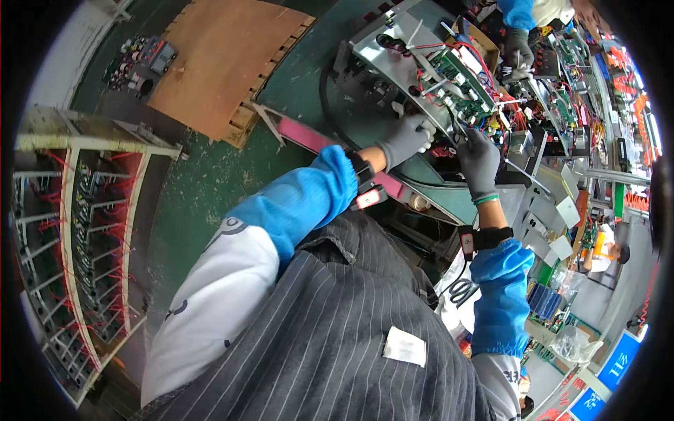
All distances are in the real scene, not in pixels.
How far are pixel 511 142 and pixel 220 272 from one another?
57.4 cm

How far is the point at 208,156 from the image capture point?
43.41 inches

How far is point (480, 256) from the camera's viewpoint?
32.0cm

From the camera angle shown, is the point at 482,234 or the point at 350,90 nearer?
the point at 482,234

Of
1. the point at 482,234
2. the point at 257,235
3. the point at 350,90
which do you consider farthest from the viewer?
the point at 350,90

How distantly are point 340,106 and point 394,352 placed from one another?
524 mm

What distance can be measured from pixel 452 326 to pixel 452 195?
470mm

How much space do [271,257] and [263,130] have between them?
1.094 meters

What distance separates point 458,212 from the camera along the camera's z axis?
0.603 meters

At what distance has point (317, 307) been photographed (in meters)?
0.179

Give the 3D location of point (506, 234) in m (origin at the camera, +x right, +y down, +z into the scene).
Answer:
(0.313, 0.045, 0.305)

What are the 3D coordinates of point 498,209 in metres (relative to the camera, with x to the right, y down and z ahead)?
(0.287, 0.000, 0.305)

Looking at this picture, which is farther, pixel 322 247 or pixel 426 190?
pixel 426 190

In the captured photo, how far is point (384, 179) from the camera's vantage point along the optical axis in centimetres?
100.6

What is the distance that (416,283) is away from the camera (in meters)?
0.356

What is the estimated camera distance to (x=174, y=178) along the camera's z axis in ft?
3.572

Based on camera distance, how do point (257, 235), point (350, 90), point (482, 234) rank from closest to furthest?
point (257, 235) → point (482, 234) → point (350, 90)

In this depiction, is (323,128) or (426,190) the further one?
(426,190)

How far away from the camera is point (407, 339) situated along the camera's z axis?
0.552 feet

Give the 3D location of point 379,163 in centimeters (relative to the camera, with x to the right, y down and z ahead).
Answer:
(6.7, -7.3, 33.3)

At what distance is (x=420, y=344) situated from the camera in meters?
0.171

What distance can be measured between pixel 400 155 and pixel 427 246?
58.7 cm

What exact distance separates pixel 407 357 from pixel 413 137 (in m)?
0.328
